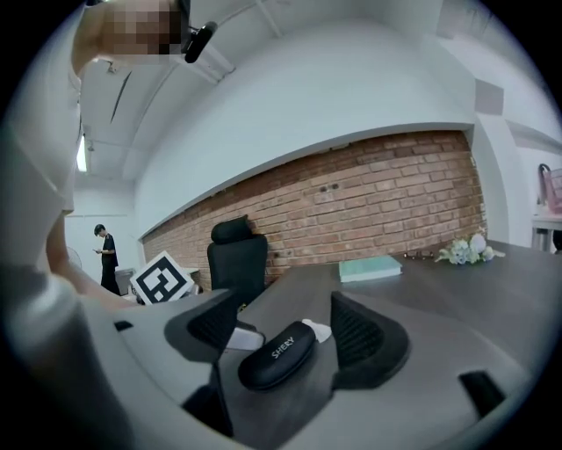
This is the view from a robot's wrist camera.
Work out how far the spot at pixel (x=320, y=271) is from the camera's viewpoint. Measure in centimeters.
66.1
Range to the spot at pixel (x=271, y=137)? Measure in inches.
28.6
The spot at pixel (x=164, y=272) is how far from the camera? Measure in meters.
0.128
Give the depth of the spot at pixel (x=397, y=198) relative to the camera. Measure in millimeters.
585
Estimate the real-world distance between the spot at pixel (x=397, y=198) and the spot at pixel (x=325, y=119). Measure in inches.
23.2
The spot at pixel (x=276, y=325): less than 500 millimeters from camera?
yes
